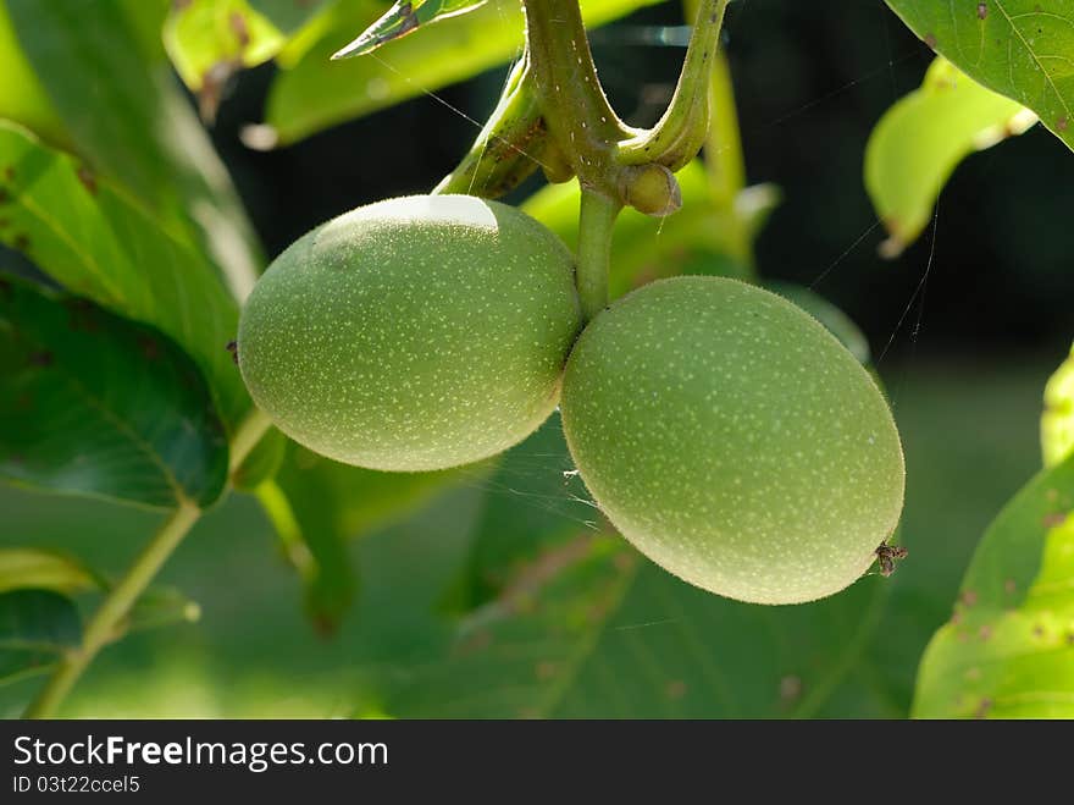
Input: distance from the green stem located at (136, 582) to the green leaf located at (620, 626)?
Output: 9.0 cm
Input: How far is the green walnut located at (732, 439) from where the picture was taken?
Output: 23.7 cm
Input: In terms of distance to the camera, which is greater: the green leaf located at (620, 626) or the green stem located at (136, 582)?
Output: The green leaf
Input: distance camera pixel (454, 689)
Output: 32.0 cm
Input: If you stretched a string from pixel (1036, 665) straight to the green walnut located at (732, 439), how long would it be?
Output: 8.1 cm
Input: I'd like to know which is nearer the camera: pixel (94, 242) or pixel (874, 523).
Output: Pixel (874, 523)
